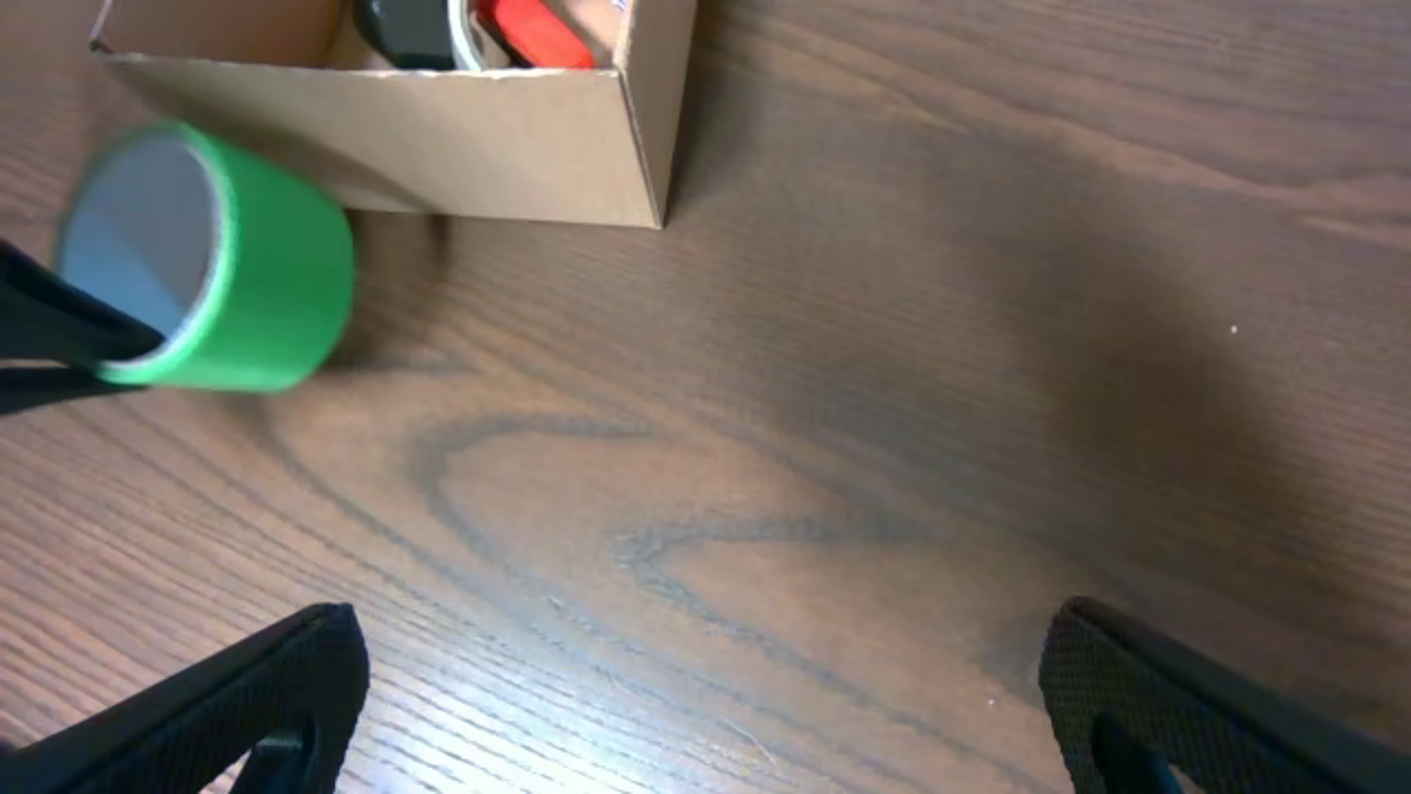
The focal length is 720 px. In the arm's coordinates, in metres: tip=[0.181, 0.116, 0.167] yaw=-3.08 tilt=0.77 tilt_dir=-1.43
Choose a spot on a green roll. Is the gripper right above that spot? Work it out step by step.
Green roll: at (203, 239)
Spot straight below the gripper: (737, 647)
Error right in the image: about -0.173 m
Error up in the image: about 0.127 m
Image right, in the arm's axes = (cos(yaw), sin(yaw)) = (cos(-3.08), sin(-3.08)) = (-0.998, -0.062)
Image up, in the arm's axes = (-sin(yaw), cos(yaw)) = (0.062, -0.998)
Move = error right * image right + error up * image up = -0.173 * (-0.998, -0.062) + 0.127 * (0.062, -0.998) = (0.181, -0.116) m
Goal = tip + move = (0.181, 0.116) + (0.181, -0.116) = (0.362, 0.000) m
Distance to move = sqrt(0.181^2 + (-0.116)^2) = 0.215 m
Lined up (within 0.02 m)? 0.215 >= 0.02, so no
